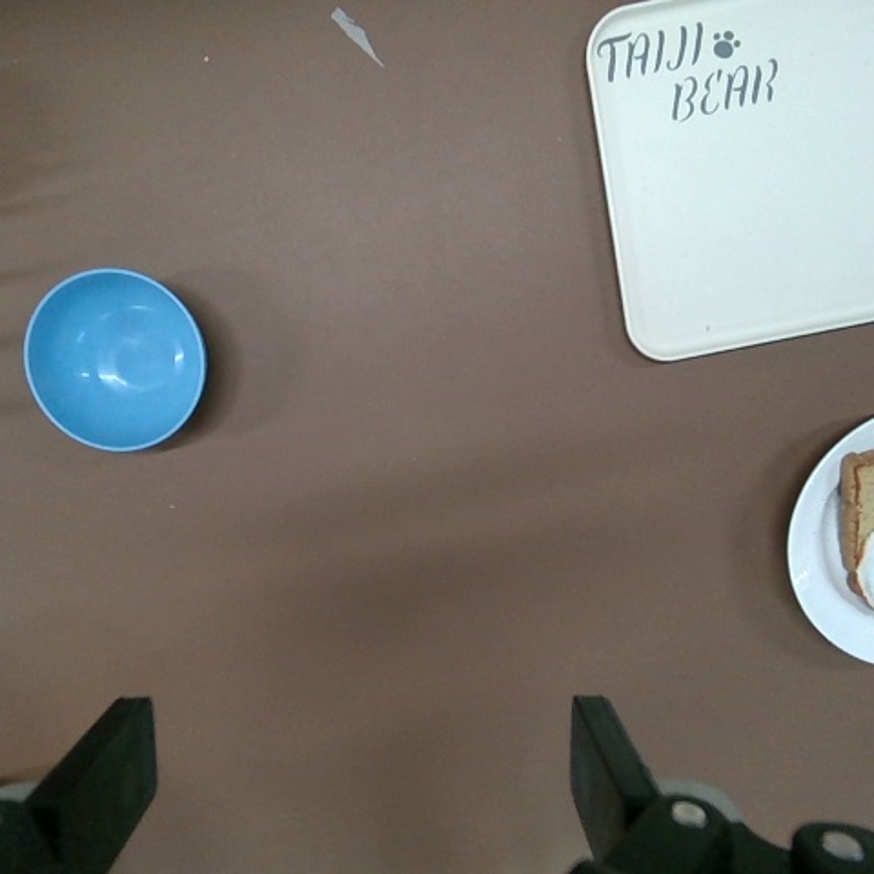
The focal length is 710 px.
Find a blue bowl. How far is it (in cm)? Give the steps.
Position in the image: (113, 361)
Edge pixels: (47, 292), (182, 427)
Span in the image = sqrt((182 - 47)^2 + (427 - 292)^2) = 191 px
True span: about 13.6 cm
Depth = focal length * true span / span in the image = 710 * 13.6 / 191 = 50.6 cm
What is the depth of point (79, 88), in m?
0.537
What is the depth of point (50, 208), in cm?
55.1
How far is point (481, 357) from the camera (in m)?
0.566
